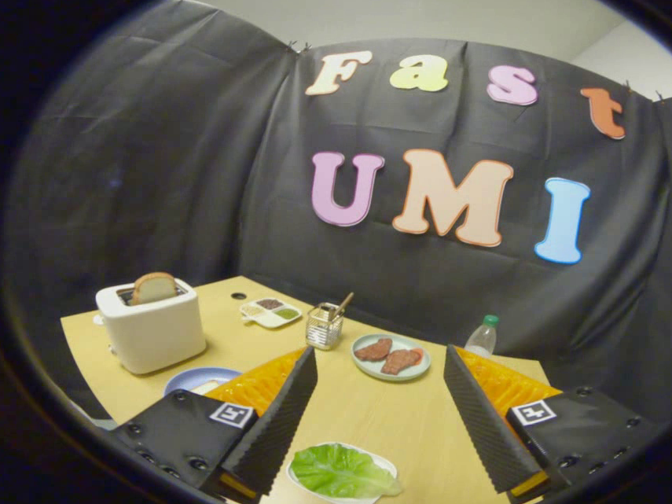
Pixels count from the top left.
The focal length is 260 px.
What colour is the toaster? The toaster is white.
How much farther away does the point at [284, 185] sit than the point at [530, 218]? Use centimeters. Answer in JSON. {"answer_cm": 43.5}
How far is the worktop at pixel [382, 422] from me, looking through this camera? Use centimeters. Answer in JSON. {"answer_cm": 39.4}
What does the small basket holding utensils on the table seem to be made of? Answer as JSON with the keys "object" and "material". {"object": "utensil basket", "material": "metal"}
Tell me the distance from the viewpoint to the bottle at pixel [482, 337]. Use centimeters. Answer in JSON. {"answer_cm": 44.8}
Roughly how far is the point at [530, 218] from the worktop at pixel [382, 422] in the actual scene? Use centimeters. Answer in JSON. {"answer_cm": 77.7}
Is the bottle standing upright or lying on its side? Standing upright
